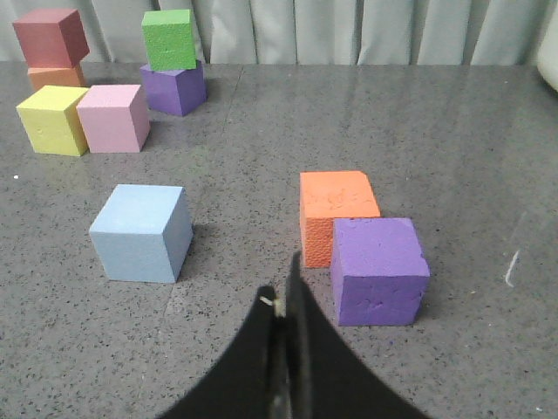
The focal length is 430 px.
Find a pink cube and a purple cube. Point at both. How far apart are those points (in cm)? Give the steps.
Pink cube: at (113, 113), depth ≈ 49.2 cm
Purple cube: at (380, 274), depth ≈ 29.4 cm
Gap in the image plane ≈ 29.6 cm
Depth gap = 49.2 - 29.4 = 19.8 cm
Distance = √(gap in the image plane² + depth gap²) = √(29.6² + 19.8²) = 35.6 cm
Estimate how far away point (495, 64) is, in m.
0.725
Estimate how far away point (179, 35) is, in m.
0.546
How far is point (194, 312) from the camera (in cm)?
34.3
